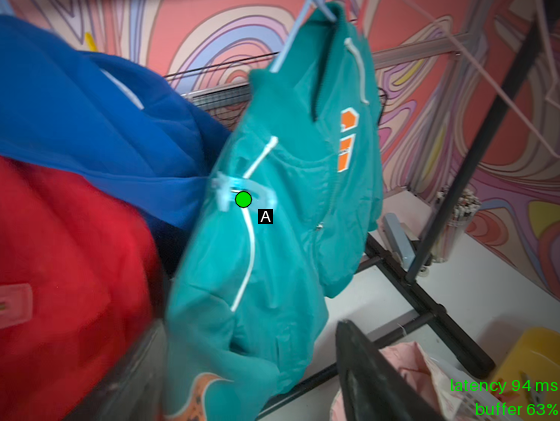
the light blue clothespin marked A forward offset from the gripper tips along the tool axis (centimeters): 6.9
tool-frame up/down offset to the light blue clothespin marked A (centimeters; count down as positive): -1.6
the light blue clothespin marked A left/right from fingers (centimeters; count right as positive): -0.3
